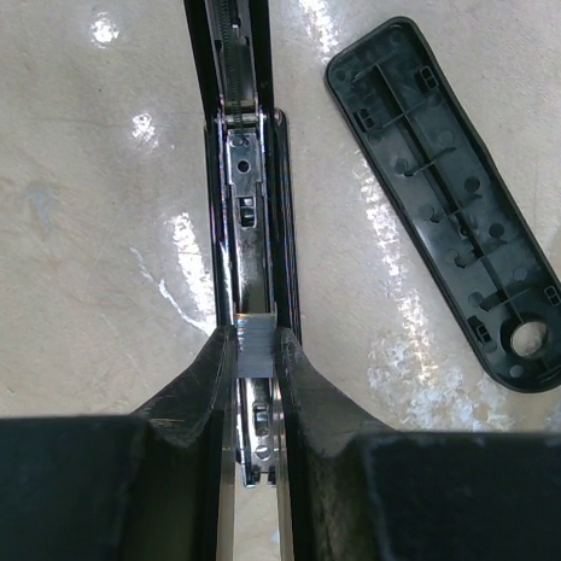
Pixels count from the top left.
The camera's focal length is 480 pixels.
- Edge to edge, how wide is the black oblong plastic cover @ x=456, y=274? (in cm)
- 4.0 cm
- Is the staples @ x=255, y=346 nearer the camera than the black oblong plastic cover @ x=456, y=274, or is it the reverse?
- The staples
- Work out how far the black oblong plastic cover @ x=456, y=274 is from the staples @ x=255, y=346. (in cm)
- 9.3 cm
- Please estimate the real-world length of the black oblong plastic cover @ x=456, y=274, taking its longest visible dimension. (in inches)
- 6.2 in
